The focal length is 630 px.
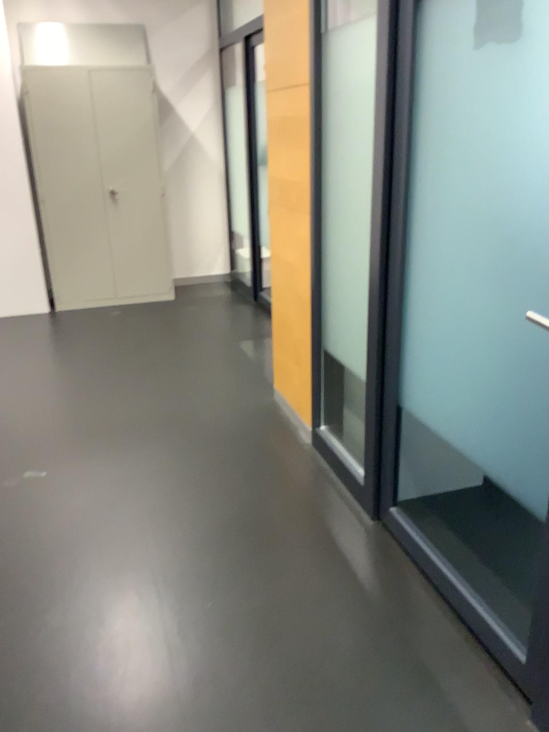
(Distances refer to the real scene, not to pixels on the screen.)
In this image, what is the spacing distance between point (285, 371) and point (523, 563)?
1468 millimetres

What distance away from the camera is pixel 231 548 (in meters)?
2.29

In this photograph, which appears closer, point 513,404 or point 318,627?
point 513,404

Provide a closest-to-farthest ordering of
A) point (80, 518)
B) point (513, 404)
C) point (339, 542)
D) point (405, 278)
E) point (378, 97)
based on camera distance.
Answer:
point (513, 404) → point (378, 97) → point (405, 278) → point (339, 542) → point (80, 518)

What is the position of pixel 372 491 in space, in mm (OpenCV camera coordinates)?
(362, 462, 2341)

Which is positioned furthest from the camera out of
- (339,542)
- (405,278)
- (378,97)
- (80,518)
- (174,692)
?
(80,518)

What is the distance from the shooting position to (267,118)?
292 centimetres

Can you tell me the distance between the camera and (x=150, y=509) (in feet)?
8.30

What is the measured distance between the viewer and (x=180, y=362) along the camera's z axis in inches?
160

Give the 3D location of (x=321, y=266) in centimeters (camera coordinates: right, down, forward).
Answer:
(20, -43, 270)

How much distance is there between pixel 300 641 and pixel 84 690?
0.61 meters

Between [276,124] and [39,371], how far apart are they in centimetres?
217

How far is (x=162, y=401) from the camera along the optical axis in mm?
3502

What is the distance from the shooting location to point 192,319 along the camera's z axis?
4.92 meters

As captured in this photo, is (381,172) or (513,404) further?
(381,172)

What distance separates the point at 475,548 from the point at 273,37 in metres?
2.30

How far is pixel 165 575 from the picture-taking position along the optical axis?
2.16 m

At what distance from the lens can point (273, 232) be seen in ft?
10.3

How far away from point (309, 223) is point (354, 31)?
2.48ft

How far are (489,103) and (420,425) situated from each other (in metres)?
1.27

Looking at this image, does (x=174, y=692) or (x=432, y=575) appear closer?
(x=174, y=692)

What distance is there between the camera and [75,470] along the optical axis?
111 inches

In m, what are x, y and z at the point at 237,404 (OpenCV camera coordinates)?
(-0.20, 0.21, 3.45)
